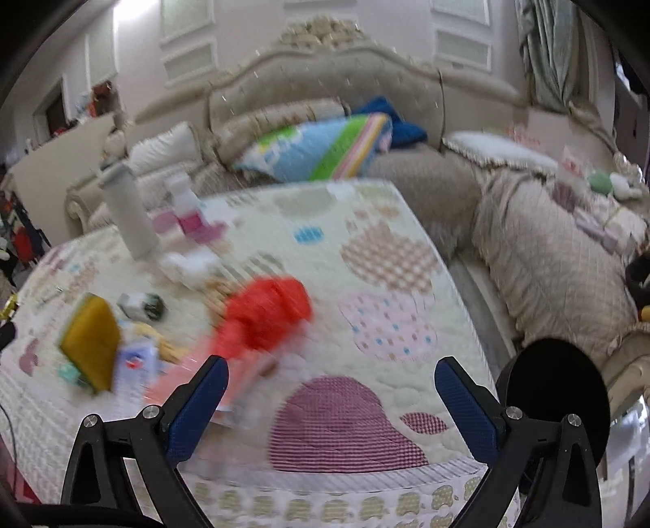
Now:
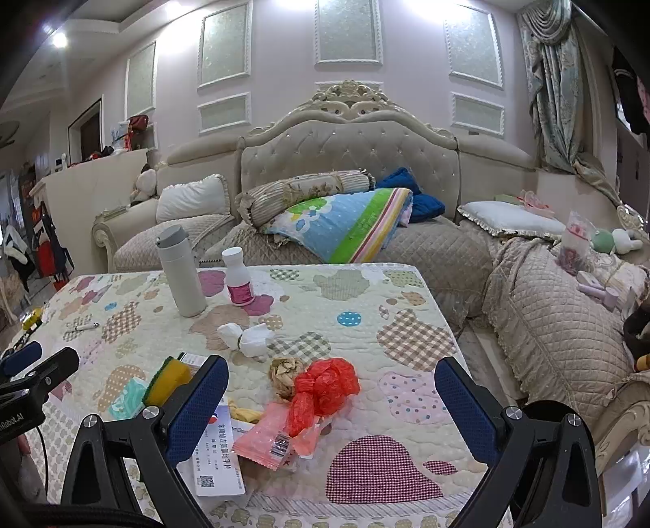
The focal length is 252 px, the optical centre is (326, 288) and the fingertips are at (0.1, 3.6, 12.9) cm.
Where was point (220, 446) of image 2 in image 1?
[139, 395]
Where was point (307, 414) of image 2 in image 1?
[237, 347]
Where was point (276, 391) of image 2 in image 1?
[212, 323]
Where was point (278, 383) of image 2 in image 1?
[212, 313]
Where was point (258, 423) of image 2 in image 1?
[181, 362]
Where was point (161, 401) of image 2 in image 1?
[75, 345]
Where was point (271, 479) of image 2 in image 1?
[206, 437]
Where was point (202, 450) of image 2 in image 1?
[122, 401]
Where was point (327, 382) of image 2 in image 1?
[265, 305]
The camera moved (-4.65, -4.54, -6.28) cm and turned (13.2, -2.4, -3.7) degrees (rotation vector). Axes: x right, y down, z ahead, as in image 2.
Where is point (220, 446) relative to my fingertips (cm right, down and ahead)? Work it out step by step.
In image 1: (139, 395)
Lens distortion: too large to triangulate
Depth ≈ 19.7 cm
Right of the camera ≈ -10.6 cm
Down from the camera ≈ 15.7 cm
From the fingertips = (right, down, depth) - fingertips = (-10.6, 15.7, 19.7) - (0.1, 3.6, 12.9) = (-10.7, 12.1, 6.8) cm
Would closing now pinch that exact spot? no
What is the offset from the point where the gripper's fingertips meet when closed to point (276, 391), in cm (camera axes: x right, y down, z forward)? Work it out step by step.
In image 1: (212, 323)
Lens distortion: small
With the camera's turn undone = (212, 323) rotated by (-13.2, 2.4, 3.7) degrees = (214, 376)
Parallax in x = 214 - 276 = -62 px
Pixels from centre = 214 - 326 = -112 px
Depth = (focal length * move right - pixels from centre * move ahead) / parallax = (252 * (-4.65) - (-112) * (-6.28)) / (-62) = (-1171.8 - 703.36) / (-62) = -1875.16 / (-62) = 30.2 cm
Right of the camera ≈ -6.6 cm
Down from the camera ≈ 13.3 cm
From the fingertips = (right, down, depth) - fingertips = (-6.6, 13.3, 30.2) - (0.1, 3.6, 12.9) = (-6.7, 9.7, 17.3) cm
Would closing now pinch that exact spot? no
